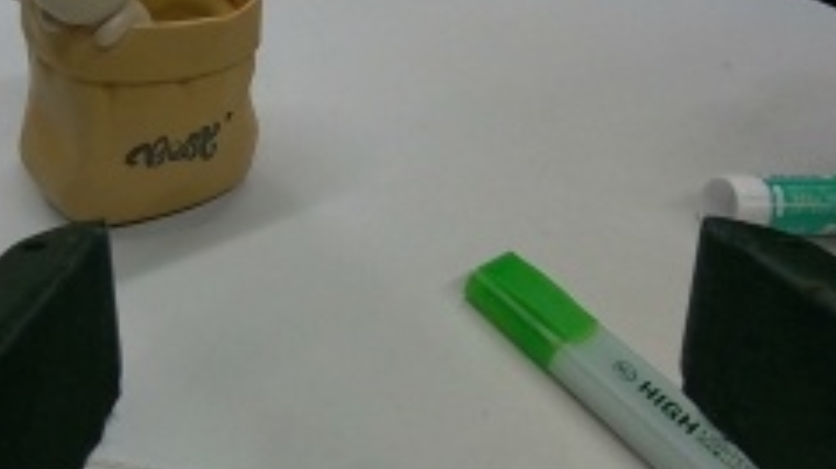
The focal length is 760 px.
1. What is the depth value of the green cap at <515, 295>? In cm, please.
Depth: 24.9 centimeters.
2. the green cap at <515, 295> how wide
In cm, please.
Around 2.4 centimeters, I'd say.
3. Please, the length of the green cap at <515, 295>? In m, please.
It comes to about 0.037 meters.
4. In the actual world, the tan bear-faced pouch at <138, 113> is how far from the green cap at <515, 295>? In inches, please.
~5.3 inches
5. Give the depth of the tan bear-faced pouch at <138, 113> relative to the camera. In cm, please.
It's about 23.9 centimeters away.
